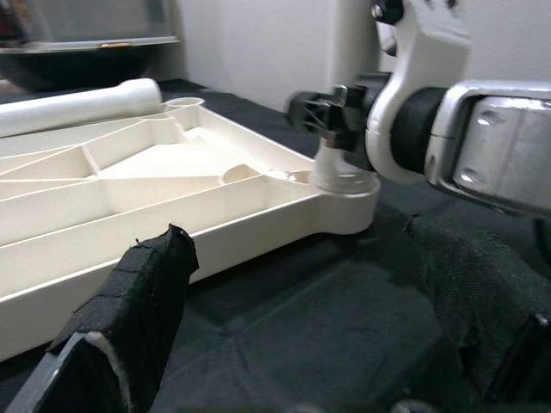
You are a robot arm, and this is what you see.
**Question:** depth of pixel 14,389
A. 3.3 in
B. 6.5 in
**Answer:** B

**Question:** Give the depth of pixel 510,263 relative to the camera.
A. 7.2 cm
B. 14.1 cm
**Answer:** A

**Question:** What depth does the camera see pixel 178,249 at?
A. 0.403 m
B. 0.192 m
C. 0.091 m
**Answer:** C

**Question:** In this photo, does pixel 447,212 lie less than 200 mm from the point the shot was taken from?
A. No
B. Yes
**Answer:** A

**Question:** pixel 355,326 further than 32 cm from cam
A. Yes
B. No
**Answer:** B

